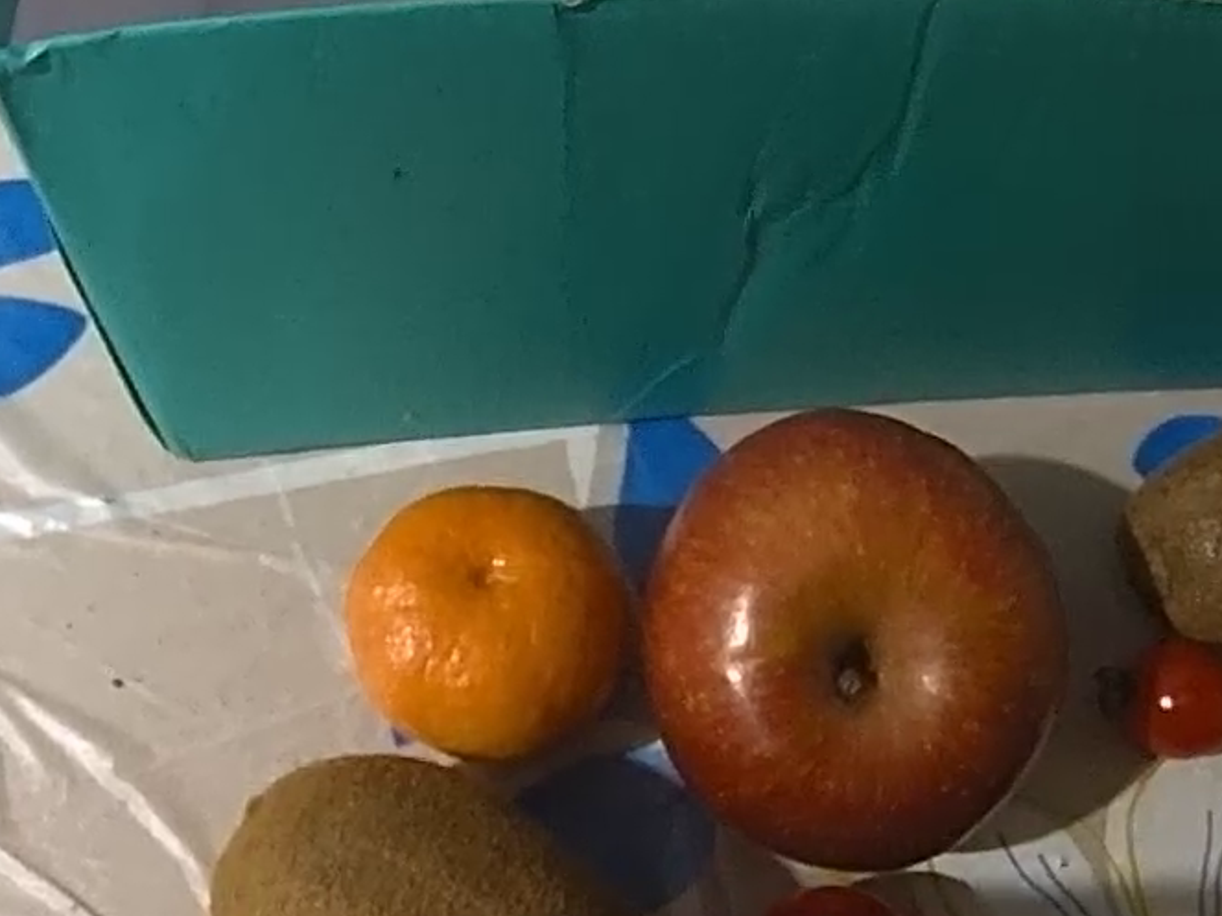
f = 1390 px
Is the red apple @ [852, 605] narrower than 3 centimeters or not? Yes or no? No
left or right: which way does the orange @ [483, 605] go to reach the red apple? Right
